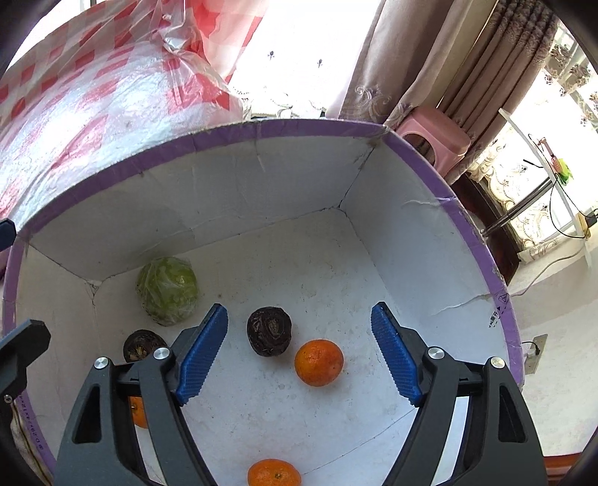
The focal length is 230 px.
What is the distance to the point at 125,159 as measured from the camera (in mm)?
98

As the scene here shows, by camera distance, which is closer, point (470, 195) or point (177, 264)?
point (177, 264)

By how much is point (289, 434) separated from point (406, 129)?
3.335 feet

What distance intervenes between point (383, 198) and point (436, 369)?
16.1 cm

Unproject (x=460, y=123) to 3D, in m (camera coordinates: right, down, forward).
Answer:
(0.872, -0.678, 0.891)

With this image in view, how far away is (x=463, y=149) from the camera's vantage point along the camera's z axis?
69.6 centimetres

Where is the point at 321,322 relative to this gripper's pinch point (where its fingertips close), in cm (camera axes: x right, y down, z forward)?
(1.7, 2.9, 6.8)

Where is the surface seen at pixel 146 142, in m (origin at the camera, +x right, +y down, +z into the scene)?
(-0.097, -0.067, 0.110)

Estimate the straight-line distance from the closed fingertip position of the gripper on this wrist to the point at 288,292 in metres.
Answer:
0.075

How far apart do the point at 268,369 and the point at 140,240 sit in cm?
15.1

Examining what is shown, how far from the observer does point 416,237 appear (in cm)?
17.7

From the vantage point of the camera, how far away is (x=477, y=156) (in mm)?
924

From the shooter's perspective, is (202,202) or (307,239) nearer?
(202,202)

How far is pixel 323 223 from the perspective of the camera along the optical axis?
0.789 feet

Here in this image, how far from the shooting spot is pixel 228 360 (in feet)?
0.550

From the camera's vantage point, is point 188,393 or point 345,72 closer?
point 188,393

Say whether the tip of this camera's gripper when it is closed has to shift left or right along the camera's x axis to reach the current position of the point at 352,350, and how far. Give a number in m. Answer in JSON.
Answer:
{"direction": "right", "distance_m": 0.046}

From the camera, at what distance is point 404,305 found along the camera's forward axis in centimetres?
20.7

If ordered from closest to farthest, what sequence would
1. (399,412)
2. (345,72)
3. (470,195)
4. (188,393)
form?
1. (188,393)
2. (399,412)
3. (345,72)
4. (470,195)

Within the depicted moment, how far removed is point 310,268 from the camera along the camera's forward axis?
217 millimetres

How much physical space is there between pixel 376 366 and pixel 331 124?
20.8cm

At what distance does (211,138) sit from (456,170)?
139.3 centimetres

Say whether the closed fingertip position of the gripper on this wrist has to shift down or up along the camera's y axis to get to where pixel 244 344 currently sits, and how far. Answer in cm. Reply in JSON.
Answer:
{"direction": "down", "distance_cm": 4.4}

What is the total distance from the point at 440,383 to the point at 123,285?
24.4 cm

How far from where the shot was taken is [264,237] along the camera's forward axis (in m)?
0.221

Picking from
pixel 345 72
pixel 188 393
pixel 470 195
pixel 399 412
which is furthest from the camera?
pixel 470 195

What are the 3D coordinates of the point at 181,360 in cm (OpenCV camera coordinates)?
(-4.2, 4.0, 6.7)
